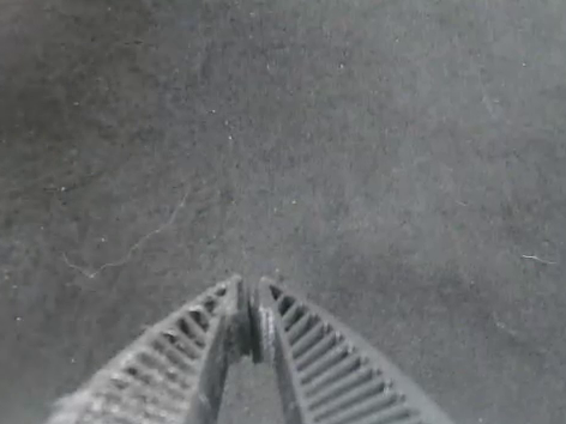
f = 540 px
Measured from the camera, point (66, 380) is 15.9 centimeters away.
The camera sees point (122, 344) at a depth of 16.3 centimeters.
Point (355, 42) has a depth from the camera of 20.6 centimeters.
